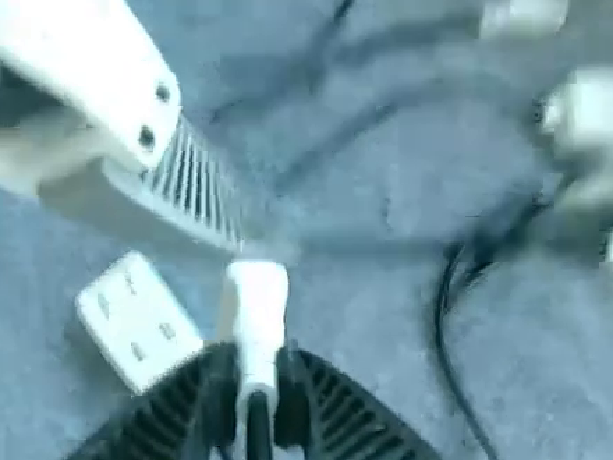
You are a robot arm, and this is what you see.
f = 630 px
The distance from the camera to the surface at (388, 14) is 0.30 m.
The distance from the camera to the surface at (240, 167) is 0.27 m.
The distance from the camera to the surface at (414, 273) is 0.27 m.
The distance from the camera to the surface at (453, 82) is 0.30 m.
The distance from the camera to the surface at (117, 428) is 0.10 m.
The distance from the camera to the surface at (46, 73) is 0.12 m.
